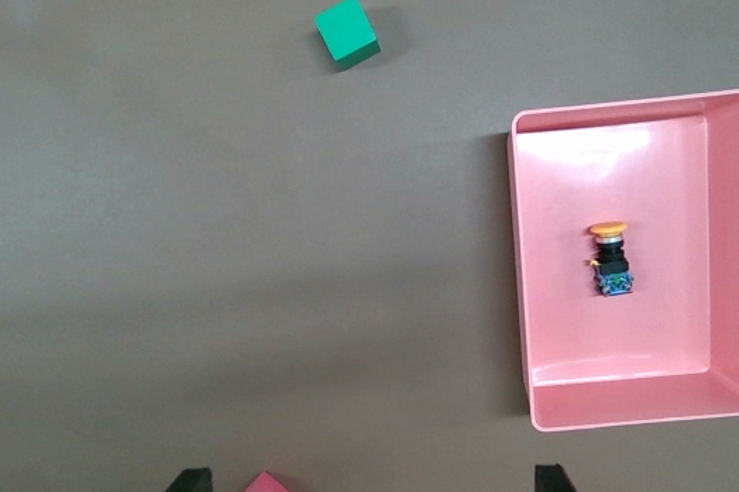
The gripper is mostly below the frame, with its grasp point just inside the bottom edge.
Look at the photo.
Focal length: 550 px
**Question:** up or down, gripper frame, gripper line to the bin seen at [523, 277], how far
(Unit: m) Answer in a sentence.
**Answer:** The TCP, moving up or down in the tool frame to center on the bin, needs to go 0.014 metres up.

**Question:** Going 0.3 metres along the direction the fingers point: short of the bin still?
**Answer:** Yes.

**Question:** How far apart sideways are the gripper tips and the bin, and in what direction (m)? Answer in a sentence.
**Answer:** To be in line with the bin, the fingertips should slide 0.126 metres to the right.

